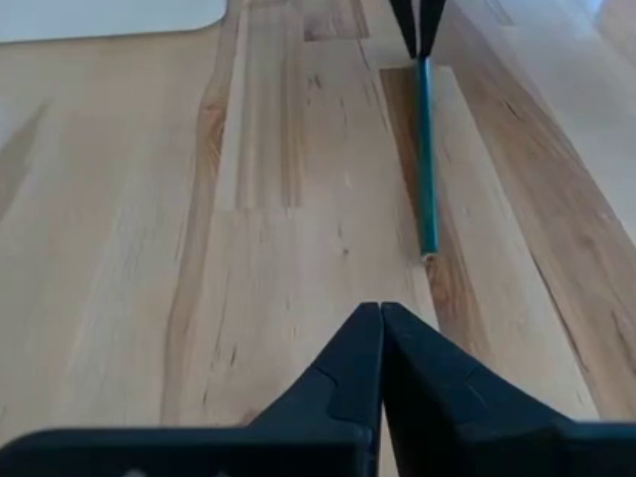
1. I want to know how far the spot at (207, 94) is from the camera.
Approx. 0.289 meters.
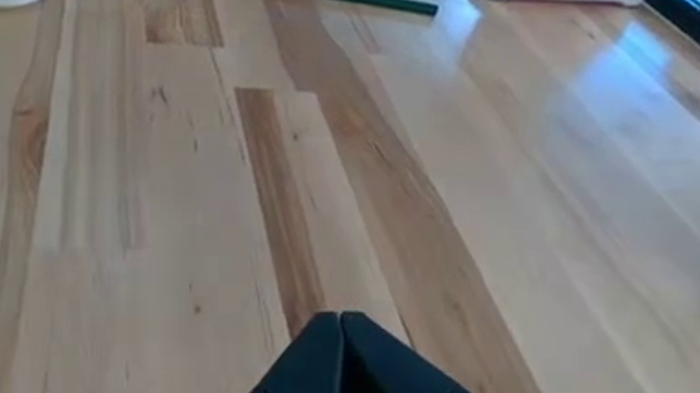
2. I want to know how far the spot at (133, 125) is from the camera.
Approx. 0.267 meters.
